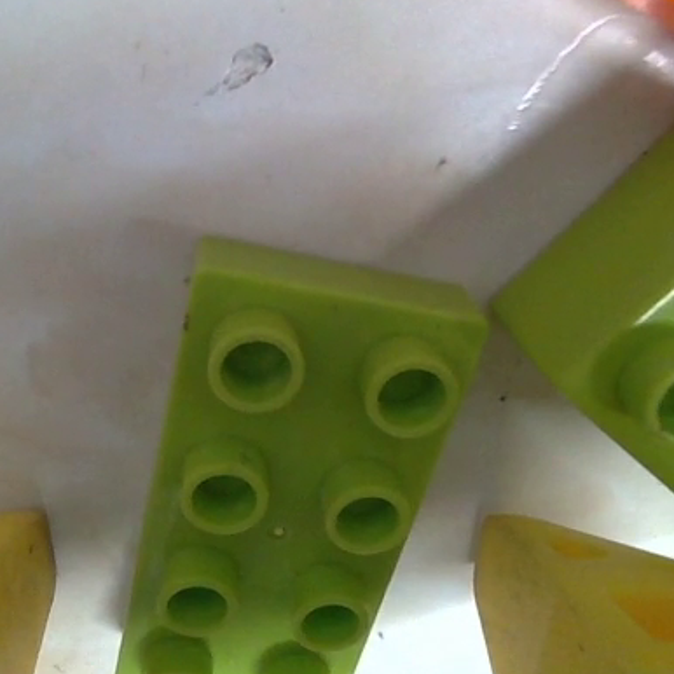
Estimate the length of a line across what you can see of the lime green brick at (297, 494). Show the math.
Real size ≈ 2.9 cm
Opposite edges: (156, 467), (414, 518)
Size in pixels = √((414 - 156)² + (518 - 467)²) = 263 px
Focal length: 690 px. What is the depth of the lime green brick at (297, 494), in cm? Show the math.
Depth = focal length × real size / size in pixels = 690 × 2.9 / 263 = 7.6 cm
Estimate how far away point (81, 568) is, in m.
0.10
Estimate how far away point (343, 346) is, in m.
0.07
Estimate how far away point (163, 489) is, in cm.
7.9
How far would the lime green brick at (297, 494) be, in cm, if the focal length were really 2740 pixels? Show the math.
Depth = focal length × real size / size in pixels = 2740 × 2.9 / 263 = 30.2 cm
